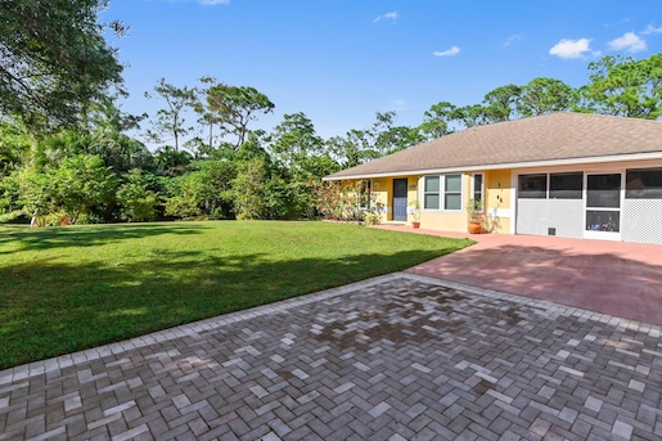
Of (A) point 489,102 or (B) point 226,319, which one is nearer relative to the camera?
(B) point 226,319

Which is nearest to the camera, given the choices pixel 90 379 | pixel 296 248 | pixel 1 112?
pixel 90 379

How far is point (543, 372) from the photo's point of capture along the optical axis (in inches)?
120

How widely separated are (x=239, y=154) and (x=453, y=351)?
83.2ft

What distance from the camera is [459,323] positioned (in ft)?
14.0

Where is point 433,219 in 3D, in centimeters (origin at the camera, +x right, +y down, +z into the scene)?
(470, -8, 1508)

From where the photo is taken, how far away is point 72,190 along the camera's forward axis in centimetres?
1691

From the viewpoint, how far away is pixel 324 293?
5.69 m

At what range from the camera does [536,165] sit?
36.7 ft

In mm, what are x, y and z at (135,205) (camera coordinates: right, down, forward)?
(-10282, -887, 19097)

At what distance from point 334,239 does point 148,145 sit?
30166 mm

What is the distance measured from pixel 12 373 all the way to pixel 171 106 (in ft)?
118

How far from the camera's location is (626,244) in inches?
376

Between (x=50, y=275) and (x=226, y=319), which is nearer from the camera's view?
(x=226, y=319)

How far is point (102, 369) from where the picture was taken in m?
3.39

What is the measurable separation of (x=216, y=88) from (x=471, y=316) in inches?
1331

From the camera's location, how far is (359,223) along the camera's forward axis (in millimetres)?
18476

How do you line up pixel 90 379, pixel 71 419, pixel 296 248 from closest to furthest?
pixel 71 419, pixel 90 379, pixel 296 248

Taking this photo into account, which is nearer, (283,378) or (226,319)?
(283,378)

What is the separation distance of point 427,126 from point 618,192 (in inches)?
1139

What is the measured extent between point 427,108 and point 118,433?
4008cm

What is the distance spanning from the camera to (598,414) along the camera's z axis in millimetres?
2435

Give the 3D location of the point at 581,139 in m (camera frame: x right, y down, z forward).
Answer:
(9.13, -2.95, 11.54)
